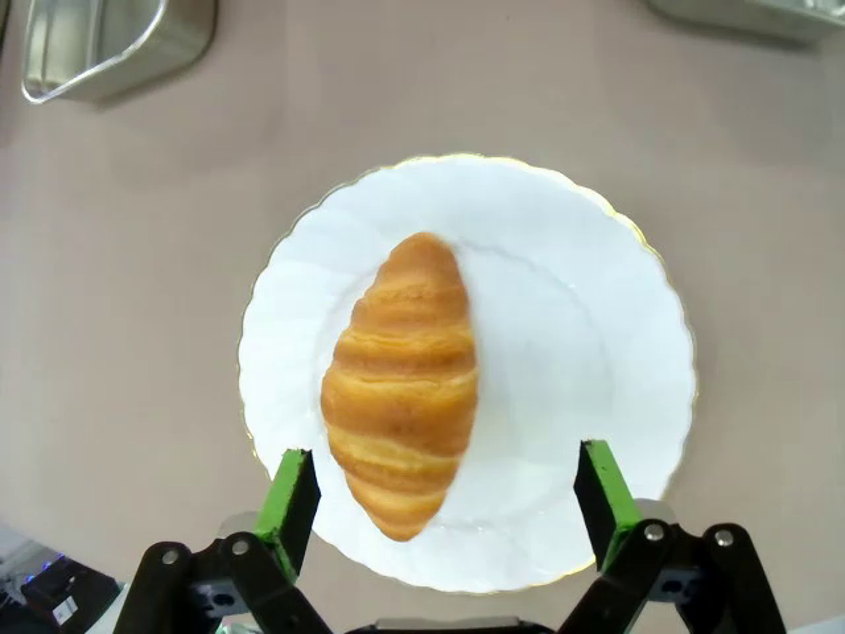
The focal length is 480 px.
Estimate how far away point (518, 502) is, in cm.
22.7
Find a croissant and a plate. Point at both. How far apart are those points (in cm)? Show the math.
Croissant: at (400, 382), depth ≈ 18.8 cm
Plate: at (585, 342), depth ≈ 20.4 cm
Gap in the image plane ≈ 8.2 cm
Depth gap = 20.4 - 18.8 = 1.6 cm
Total distance = sqrt(gap in the image plane^2 + depth gap^2) = sqrt(8.2^2 + 1.6^2) = 8.4 cm
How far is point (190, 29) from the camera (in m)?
0.192
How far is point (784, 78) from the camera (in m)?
0.163
